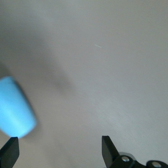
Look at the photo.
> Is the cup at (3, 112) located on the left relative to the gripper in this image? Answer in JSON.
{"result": true}
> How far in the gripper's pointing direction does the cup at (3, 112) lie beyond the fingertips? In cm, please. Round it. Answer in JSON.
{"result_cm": 9}
